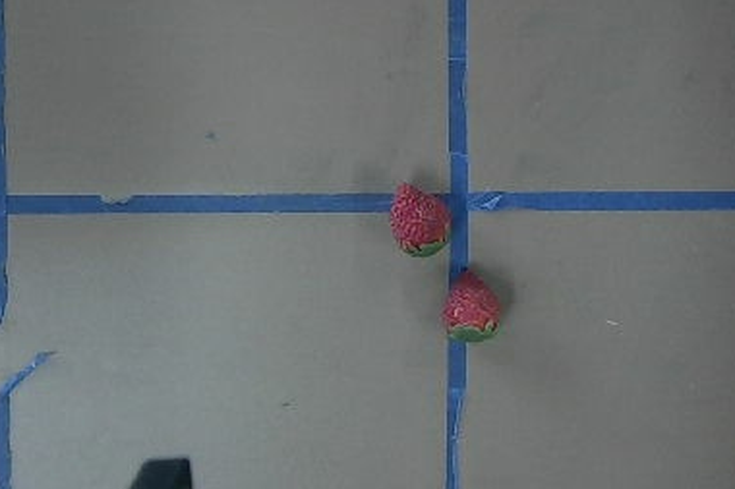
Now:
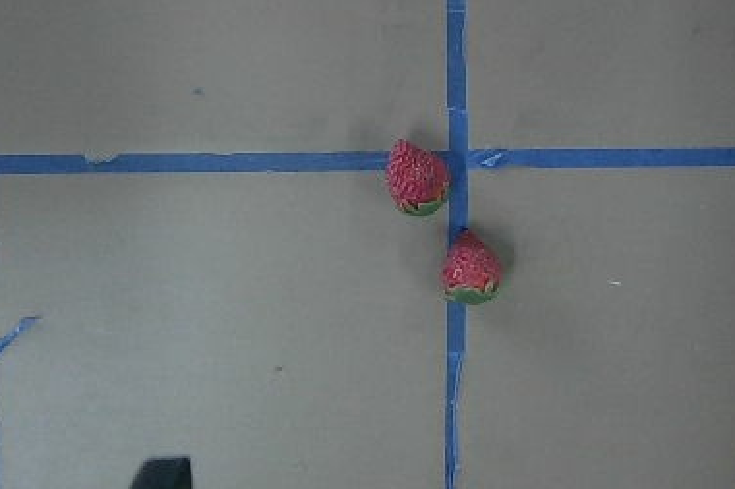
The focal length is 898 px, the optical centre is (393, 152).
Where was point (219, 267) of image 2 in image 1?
[228, 305]
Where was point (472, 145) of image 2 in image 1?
[473, 188]
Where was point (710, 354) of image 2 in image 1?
[704, 392]
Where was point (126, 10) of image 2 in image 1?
[142, 58]
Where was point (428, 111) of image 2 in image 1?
[430, 155]
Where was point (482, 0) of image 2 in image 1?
[482, 50]
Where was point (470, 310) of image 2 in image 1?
[471, 348]
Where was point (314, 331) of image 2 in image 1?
[319, 367]
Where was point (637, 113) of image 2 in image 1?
[631, 158]
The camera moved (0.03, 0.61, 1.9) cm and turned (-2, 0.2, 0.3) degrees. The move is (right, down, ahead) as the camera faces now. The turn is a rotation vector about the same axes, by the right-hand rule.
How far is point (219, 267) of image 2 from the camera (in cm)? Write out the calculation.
Same point in image 1: (228, 305)
Lens distortion: small
Without the rotation = (228, 305) rotated by (2, -0.2, -0.3) degrees = (226, 274)
Disparity in x = 226 - 219 = 7 px, too small to triangulate
Estimated depth ≈ 46.1 cm
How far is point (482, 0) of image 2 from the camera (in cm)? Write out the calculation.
Same point in image 1: (482, 50)
Lens distortion: small
Without the rotation = (482, 50) rotated by (2, -0.2, -0.3) degrees = (479, 18)
Disparity in y = 18 - 0 = 18 px
Pixels from centre = 18 - 152 = -134 px
Depth = (focal length × move down - pixels from centre × move ahead) / disparity = (898 × 0.61 - (-134) × 1.9) / 18 = (547.78 - (-254.6)) / 18 = 802.38 / 18 = 44.6 cm
